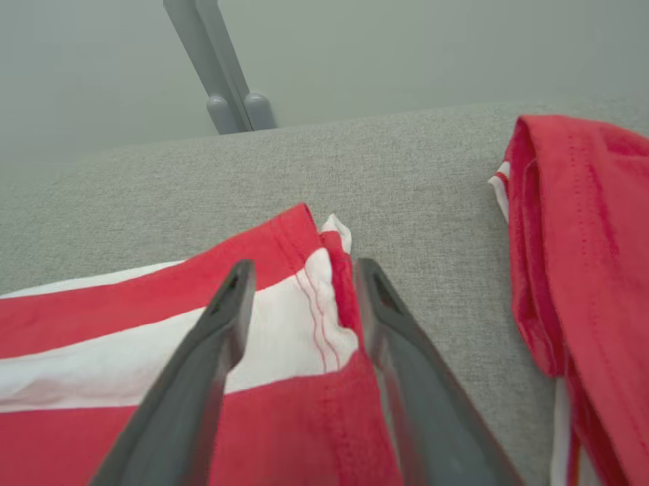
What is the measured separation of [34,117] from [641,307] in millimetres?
866

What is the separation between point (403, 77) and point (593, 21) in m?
0.230

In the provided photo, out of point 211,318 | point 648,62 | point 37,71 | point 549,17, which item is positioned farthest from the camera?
point 37,71

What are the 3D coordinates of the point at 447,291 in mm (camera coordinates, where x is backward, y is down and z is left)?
(-152, 21, -53)

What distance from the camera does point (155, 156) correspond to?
0.862 ft

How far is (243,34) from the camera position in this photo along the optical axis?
1.476 feet

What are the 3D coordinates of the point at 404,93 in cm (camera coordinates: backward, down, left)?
(-51.4, -22.6, -12.1)

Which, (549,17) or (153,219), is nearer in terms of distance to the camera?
(153,219)

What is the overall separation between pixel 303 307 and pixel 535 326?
0.285 ft

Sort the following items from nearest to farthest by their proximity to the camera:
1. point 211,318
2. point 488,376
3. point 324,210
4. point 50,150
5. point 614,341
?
point 211,318
point 614,341
point 488,376
point 324,210
point 50,150

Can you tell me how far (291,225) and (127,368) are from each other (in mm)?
97

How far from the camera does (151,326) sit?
0.475 ft

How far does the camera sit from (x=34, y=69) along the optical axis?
50.5cm

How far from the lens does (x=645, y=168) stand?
0.430 feet

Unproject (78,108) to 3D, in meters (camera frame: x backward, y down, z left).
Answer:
(-0.568, -0.251, 0.456)

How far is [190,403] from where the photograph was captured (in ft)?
0.204

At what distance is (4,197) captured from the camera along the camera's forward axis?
0.256 metres

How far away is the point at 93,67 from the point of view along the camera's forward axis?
19.73 inches

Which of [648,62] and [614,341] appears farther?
[648,62]

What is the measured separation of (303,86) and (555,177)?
455mm

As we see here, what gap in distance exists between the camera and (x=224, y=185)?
0.723 ft

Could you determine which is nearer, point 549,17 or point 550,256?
point 550,256

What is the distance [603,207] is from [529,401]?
74mm
